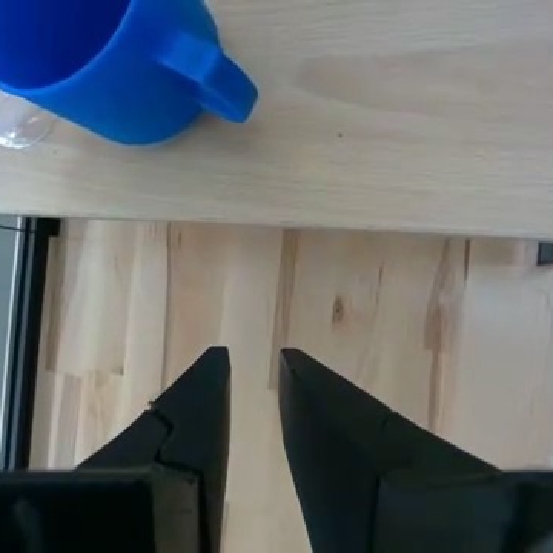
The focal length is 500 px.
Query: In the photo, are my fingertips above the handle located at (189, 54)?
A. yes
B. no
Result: B.
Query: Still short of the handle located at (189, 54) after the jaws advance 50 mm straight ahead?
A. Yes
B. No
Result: A.
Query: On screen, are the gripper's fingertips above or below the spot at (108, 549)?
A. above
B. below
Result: A.
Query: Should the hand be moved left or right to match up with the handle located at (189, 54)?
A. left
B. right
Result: A.
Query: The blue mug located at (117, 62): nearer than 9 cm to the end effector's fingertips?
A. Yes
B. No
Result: B.
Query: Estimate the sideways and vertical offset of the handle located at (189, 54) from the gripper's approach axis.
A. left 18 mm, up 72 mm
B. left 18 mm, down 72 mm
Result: A.
